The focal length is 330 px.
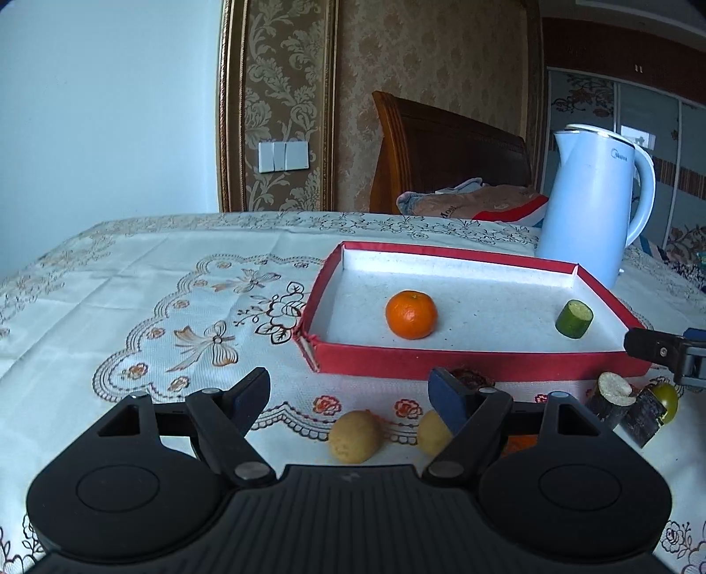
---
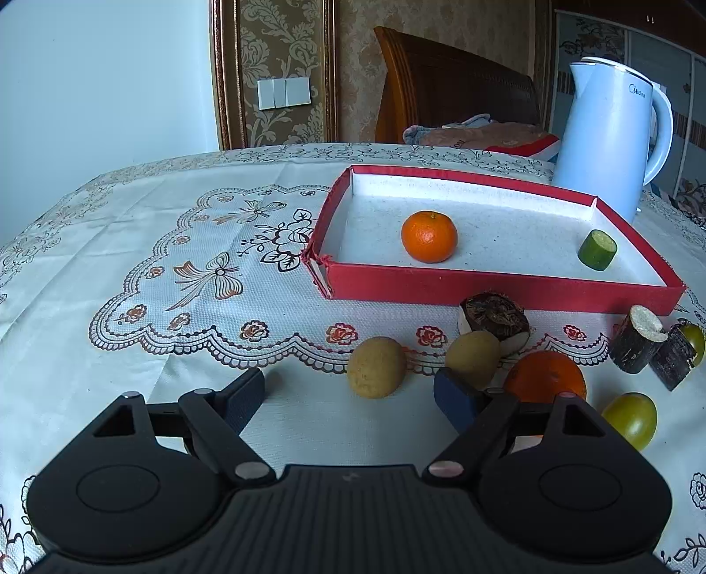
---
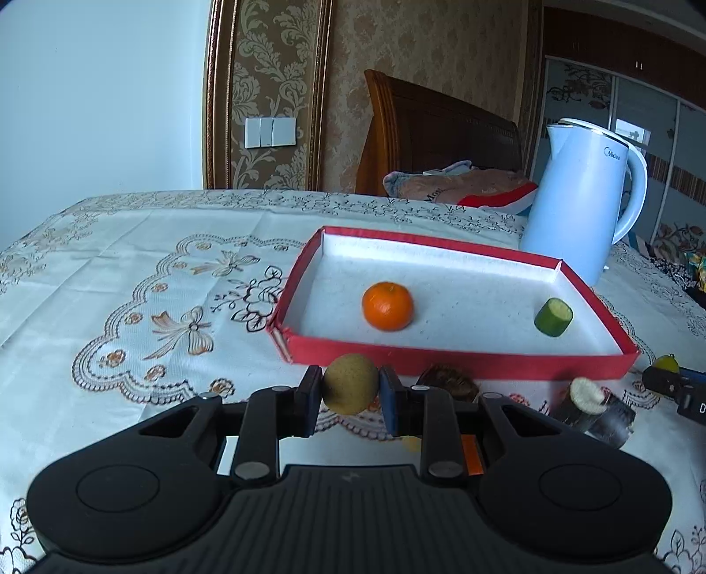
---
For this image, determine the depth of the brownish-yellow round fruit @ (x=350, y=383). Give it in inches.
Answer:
5.3in
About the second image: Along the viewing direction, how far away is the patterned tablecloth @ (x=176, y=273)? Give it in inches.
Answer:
9.6in
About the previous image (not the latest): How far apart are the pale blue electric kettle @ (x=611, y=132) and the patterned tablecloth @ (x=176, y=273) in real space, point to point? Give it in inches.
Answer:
21.0in
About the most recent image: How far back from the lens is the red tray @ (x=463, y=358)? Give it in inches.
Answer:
8.5in
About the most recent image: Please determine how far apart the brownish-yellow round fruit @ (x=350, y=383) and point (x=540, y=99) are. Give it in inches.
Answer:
151.5in
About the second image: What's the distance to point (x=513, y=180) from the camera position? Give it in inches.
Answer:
13.0in
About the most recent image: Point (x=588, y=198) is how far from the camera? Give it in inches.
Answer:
14.1in
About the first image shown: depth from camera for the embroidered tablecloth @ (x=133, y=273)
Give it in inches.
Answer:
14.5in
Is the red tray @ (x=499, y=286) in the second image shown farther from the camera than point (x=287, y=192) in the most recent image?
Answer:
No
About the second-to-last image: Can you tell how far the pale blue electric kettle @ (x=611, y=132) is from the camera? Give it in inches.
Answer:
11.7in
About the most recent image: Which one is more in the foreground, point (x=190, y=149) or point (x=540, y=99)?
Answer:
Point (x=190, y=149)
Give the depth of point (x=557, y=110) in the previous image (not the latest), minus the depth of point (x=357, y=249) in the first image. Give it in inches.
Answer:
88.9in
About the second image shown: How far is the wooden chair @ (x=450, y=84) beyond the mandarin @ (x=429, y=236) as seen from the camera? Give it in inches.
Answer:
38.5in
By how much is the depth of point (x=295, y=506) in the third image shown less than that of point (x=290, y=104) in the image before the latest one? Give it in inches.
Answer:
31.6in
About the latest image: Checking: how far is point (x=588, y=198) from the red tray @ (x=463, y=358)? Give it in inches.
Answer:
13.5in
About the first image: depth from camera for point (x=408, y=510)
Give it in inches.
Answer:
1.9in
